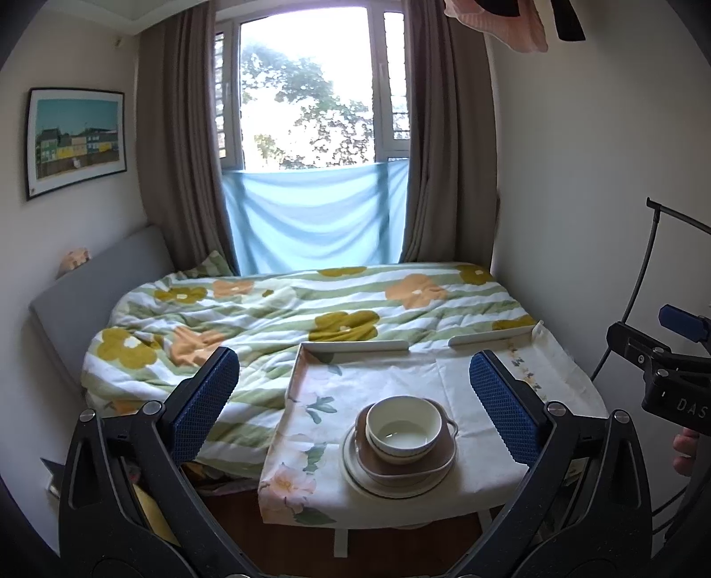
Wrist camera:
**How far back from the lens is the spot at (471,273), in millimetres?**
1355 mm

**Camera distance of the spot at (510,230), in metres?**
1.270 m

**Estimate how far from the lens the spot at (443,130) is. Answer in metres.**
1.311 m

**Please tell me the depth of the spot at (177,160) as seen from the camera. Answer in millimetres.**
1296 mm

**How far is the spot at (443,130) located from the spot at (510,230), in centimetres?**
65.4 cm

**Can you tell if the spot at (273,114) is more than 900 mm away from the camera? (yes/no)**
yes

